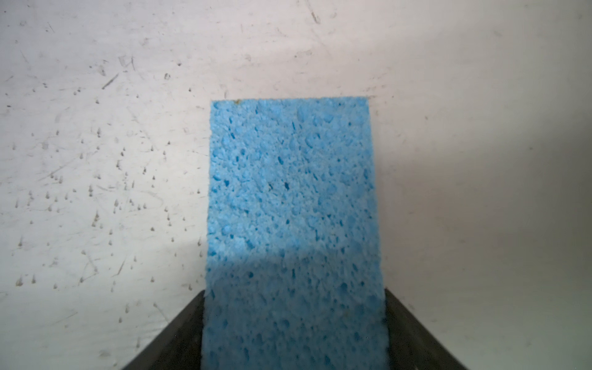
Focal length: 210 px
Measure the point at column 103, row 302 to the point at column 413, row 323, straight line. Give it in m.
approx. 0.134m
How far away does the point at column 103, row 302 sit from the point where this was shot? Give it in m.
approx. 0.098m
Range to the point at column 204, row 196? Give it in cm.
approx. 10.6cm
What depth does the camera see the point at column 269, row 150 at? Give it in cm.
approx. 9.1cm
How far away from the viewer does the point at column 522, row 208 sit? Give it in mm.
approx. 105mm
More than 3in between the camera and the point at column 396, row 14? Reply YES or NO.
YES
